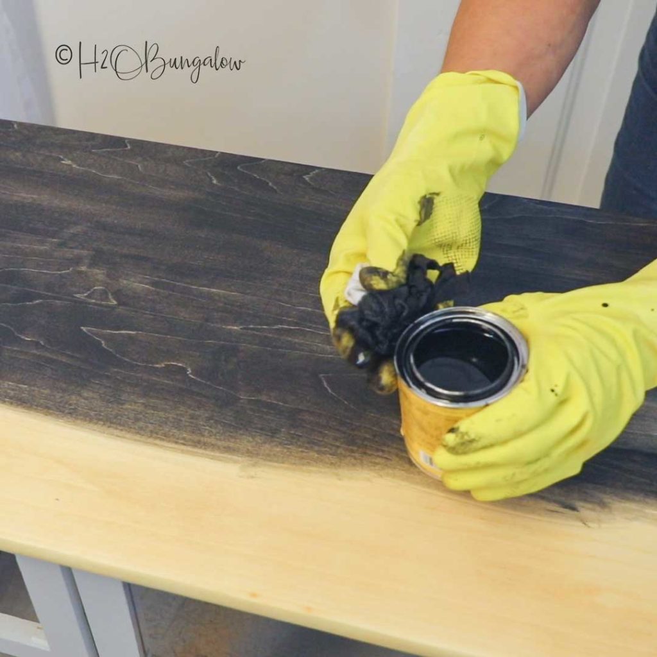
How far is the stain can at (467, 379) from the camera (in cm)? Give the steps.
Edges: (517, 328), (410, 458)
Physical size ≈ 13.1 cm
Size in pixels = sqrt((517 - 410)^2 + (458 - 328)^2) = 168 px
Focal length ≈ 760 px
Distance from the camera = focal length * physical size / size in pixels = 760 * 13.1 / 168 = 59.3 cm
